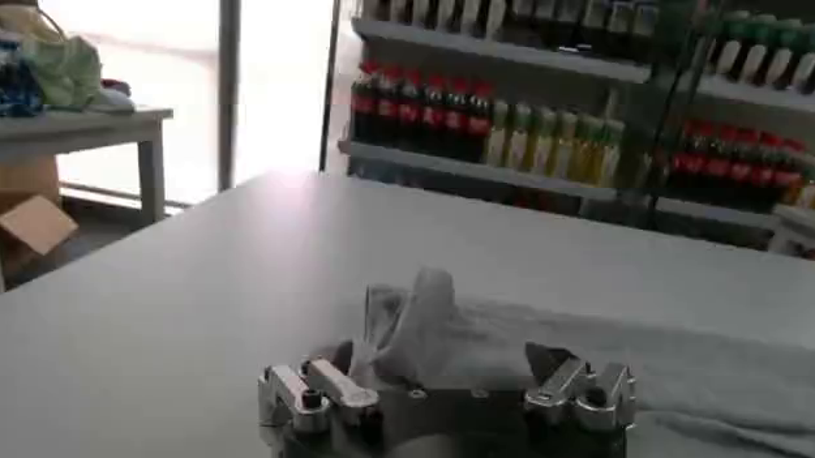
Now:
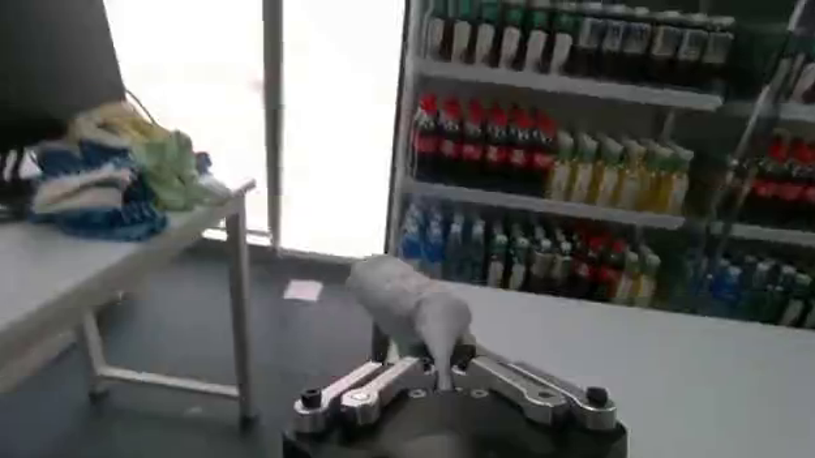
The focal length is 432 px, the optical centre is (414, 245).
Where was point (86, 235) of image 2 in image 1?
out of view
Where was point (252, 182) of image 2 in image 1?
[169, 110]
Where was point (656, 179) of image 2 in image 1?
[589, 149]
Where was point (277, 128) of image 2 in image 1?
[230, 100]
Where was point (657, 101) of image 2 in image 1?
[586, 70]
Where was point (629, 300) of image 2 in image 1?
hidden
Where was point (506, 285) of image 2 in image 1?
hidden
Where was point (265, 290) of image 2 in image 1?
hidden
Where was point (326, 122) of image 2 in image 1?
[280, 96]
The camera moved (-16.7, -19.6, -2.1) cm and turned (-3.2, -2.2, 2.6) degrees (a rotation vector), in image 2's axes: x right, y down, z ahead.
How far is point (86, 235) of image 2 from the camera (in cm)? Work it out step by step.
In image 1: out of view, so can't triangulate
Depth by eye ~ 66.8 cm
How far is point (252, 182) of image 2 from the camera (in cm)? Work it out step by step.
In image 1: (169, 110)
Lens distortion: small
Corrected for the turn = (169, 110) rotated by (3.2, 2.2, -2.6) degrees = (180, 97)
Parallax in y = 97 - 182 = -85 px
Pixels from centre = 97 - 245 = -148 px
Depth = (focal length * move down - pixels from centre * move ahead) / parallax = (432 * (-19.6) - (-148) * (-2.1)) / (-85) = (-8467.2 - 310.8) / (-85) = -8778 / (-85) = 103.3 cm
